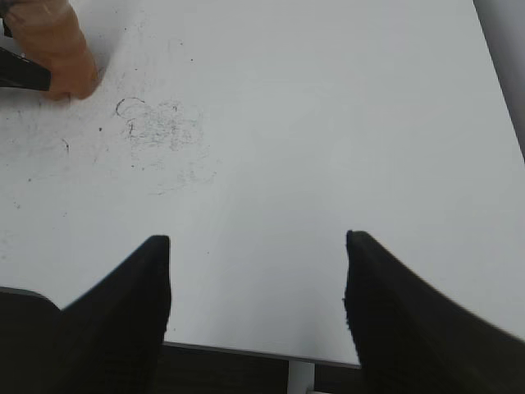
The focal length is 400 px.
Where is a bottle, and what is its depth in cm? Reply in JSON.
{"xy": [44, 26], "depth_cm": 33.6}
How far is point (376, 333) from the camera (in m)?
0.094
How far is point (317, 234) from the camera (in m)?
0.356
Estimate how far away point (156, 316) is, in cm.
10.2
